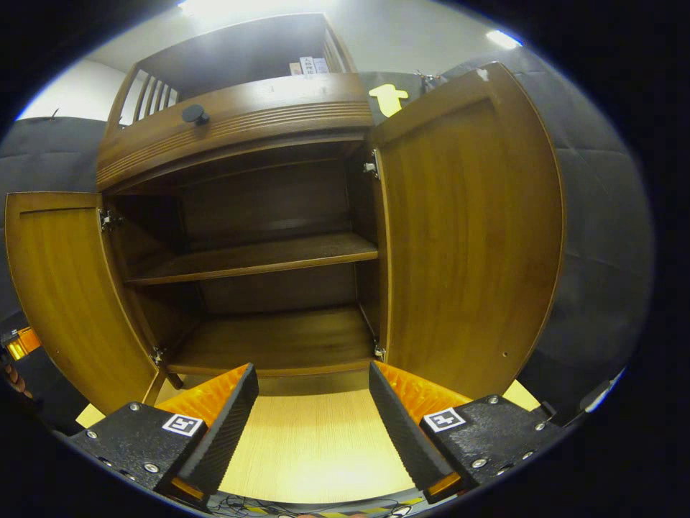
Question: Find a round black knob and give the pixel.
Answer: (x=195, y=113)

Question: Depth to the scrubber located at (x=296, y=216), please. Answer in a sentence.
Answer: I'd need a view that shows the scrubber, and this one doesn't.

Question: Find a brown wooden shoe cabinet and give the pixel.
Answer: (x=237, y=119)

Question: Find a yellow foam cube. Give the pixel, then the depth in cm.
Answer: I don't see the yellow foam cube anywhere in the frame.

